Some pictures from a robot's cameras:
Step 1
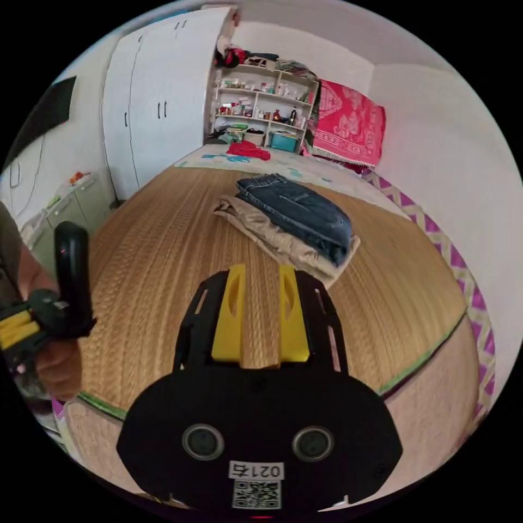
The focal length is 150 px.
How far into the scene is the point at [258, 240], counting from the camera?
63.6cm
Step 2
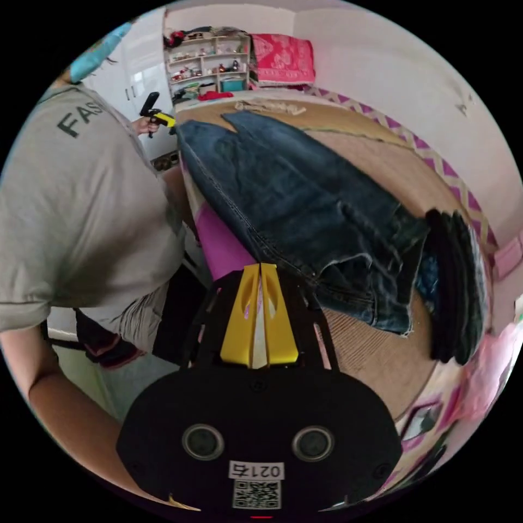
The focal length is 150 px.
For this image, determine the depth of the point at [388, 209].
45.3cm
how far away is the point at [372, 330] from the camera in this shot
34.1cm
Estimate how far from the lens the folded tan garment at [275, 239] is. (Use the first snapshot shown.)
61.0cm
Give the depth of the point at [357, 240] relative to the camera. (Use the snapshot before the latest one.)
78.8cm
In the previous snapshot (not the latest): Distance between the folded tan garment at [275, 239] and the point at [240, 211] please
21.1cm
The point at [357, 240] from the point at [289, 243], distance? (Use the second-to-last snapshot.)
47.8cm
